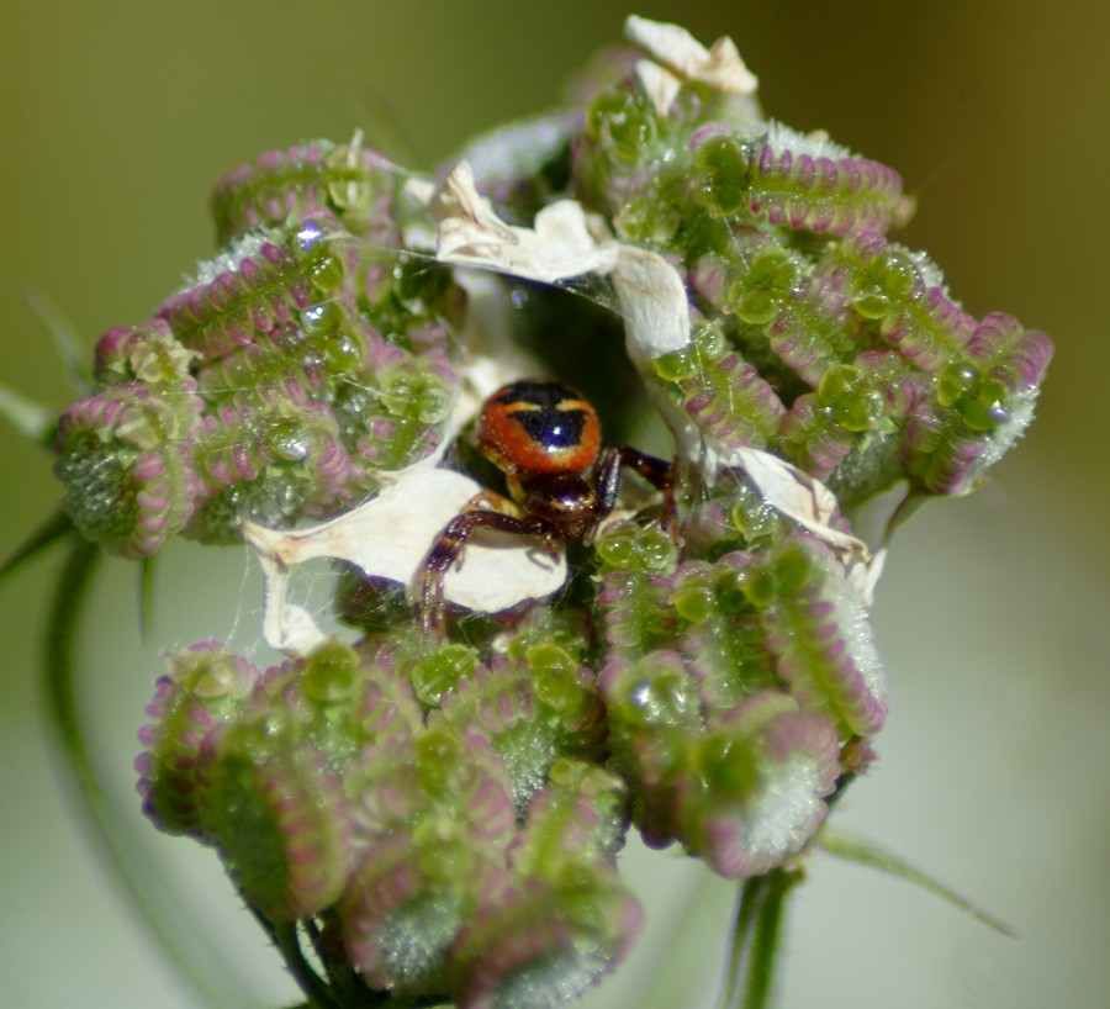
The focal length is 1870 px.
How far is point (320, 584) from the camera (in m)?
0.050
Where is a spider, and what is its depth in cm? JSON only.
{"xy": [539, 480], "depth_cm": 5.0}
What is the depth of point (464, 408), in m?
0.053
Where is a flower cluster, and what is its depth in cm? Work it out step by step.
Position in the image: (267, 365)
Endpoints: (100, 543), (403, 210)
Size in pixels = √((403 − 100)² + (543 − 210)²) = 450 px
Actual size ≈ 1.2 cm
Distance from the camera = focal length × actual size / size in pixels = 1870 × 1.2 / 450 = 5.0 cm
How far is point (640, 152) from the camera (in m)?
0.052
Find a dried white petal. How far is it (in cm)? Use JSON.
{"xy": [401, 554], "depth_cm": 4.9}
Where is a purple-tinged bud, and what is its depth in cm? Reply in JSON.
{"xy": [276, 815], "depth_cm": 4.2}
